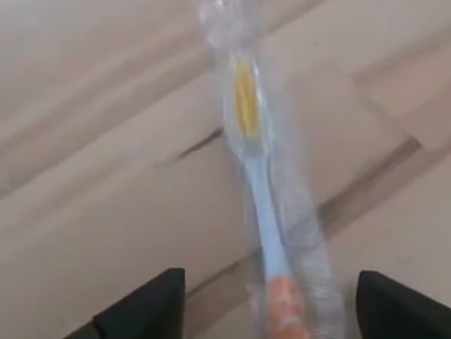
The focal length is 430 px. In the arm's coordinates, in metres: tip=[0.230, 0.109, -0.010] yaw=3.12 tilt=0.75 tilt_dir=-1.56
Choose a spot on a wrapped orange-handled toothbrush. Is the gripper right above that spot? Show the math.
Wrapped orange-handled toothbrush: pixel (270, 257)
Spot straight below the gripper: (268, 294)
Error right in the picture: about 0.001 m
Error up in the picture: about 0.010 m
Picture right, in the arm's axes = (cos(yaw), sin(yaw)) = (cos(3.12), sin(3.12)) = (-1.000, 0.022)
Picture up, in the arm's axes = (-sin(yaw), cos(yaw)) = (-0.022, -1.000)
Move = error right * picture right + error up * picture up = 0.001 * (-1.000, 0.022) + 0.010 * (-0.022, -1.000) = (-0.001, -0.010) m
Goal = tip + move = (0.230, 0.109) + (-0.001, -0.010) = (0.229, 0.099) m
Length of the move = sqrt((-0.001)^2 + (-0.010)^2) = 0.010 m
Lined up (within 0.02 m)? 0.010 < 0.02, so yes
